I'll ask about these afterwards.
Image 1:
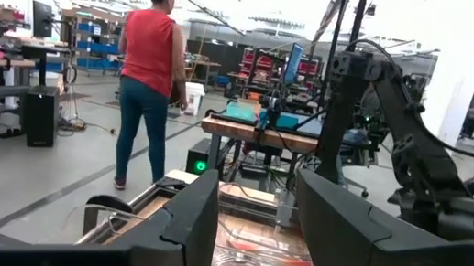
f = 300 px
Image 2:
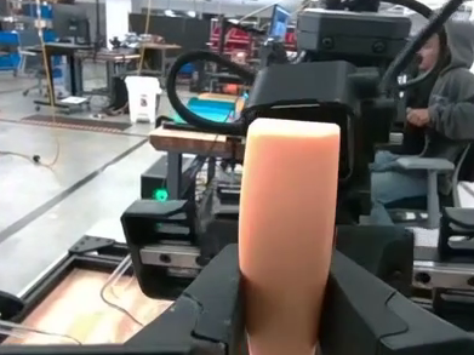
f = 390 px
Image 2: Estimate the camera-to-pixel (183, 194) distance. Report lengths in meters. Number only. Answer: 2.06
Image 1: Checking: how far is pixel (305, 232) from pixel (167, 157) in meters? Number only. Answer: 3.50
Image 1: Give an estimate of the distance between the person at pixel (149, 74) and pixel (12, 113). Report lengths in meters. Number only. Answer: 2.68
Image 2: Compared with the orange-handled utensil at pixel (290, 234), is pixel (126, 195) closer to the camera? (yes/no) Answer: no
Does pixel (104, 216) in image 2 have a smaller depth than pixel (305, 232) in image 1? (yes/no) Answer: no
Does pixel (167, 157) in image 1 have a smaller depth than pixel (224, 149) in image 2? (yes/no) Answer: no
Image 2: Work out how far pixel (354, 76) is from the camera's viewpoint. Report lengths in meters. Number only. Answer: 0.17
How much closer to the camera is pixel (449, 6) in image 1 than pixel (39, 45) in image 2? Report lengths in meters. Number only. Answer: 0.70
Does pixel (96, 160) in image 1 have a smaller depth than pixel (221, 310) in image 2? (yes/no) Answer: no
